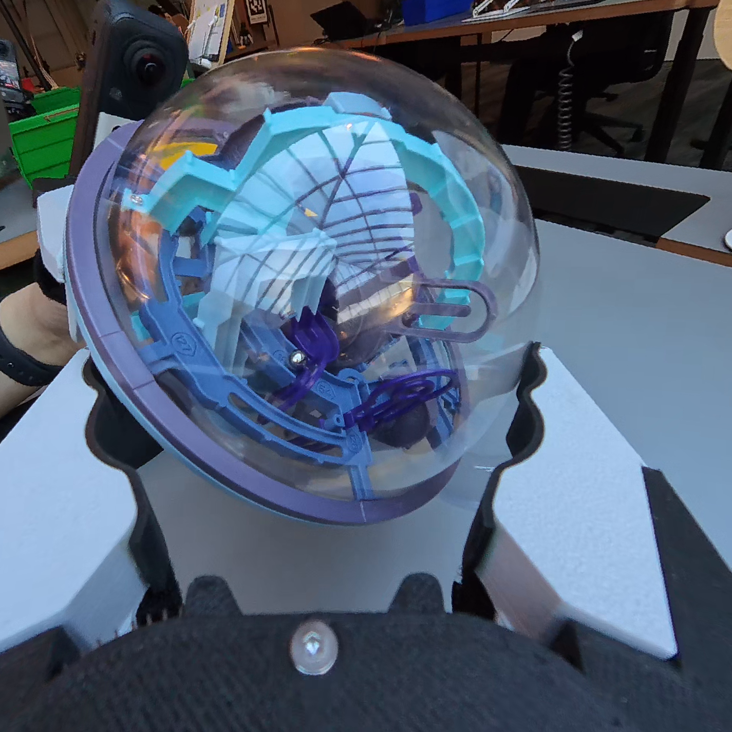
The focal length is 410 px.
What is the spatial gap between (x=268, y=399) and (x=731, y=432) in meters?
0.273

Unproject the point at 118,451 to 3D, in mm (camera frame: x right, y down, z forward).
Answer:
(-173, 58, 271)

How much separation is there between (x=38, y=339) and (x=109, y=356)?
0.218 meters

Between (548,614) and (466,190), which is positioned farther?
(466,190)

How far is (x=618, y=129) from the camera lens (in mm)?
2518

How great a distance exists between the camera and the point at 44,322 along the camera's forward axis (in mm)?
232

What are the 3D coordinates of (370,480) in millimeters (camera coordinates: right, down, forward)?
(0, 30, 111)

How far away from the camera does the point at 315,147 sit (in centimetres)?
10.3

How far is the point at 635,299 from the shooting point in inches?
13.59

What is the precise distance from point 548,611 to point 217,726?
4.6cm

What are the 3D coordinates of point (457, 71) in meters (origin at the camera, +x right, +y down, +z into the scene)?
(0.446, -1.500, 2.131)

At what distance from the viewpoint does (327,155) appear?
0.339 ft

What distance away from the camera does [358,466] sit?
0.109 m

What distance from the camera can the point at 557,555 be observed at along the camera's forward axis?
0.068 m

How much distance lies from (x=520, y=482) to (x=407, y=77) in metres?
0.111

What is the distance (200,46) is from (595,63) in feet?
4.566

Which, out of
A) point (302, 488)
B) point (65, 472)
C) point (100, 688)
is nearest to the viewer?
point (100, 688)

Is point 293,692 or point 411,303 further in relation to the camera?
point 411,303

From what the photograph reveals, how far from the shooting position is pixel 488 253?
11.5 centimetres

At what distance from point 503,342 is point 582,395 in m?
0.023

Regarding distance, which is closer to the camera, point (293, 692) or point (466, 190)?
point (293, 692)

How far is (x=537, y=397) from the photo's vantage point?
0.338 feet

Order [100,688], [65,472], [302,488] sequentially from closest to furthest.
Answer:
[100,688]
[65,472]
[302,488]
